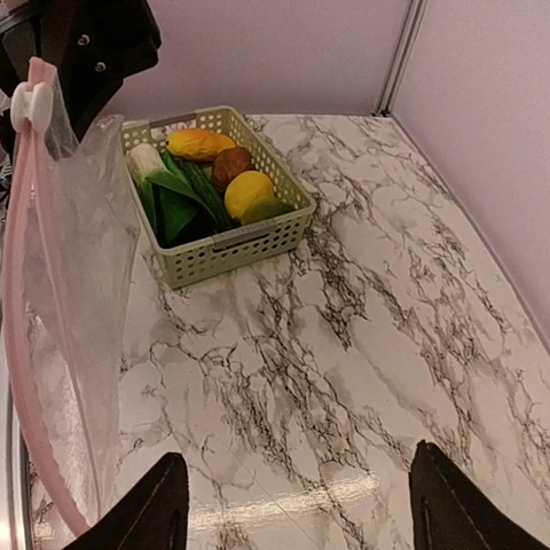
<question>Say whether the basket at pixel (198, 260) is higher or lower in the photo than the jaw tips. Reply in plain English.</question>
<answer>In the photo, the basket at pixel (198, 260) appears higher than the jaw tips.</answer>
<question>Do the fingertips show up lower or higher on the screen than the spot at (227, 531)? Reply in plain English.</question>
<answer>The fingertips are higher in the image.</answer>
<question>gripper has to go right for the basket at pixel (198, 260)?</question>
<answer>no</answer>
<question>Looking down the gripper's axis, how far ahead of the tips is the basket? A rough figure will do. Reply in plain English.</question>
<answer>The basket is 363 millimeters ahead.</answer>
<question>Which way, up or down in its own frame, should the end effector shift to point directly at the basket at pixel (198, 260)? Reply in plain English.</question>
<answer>Go down.</answer>
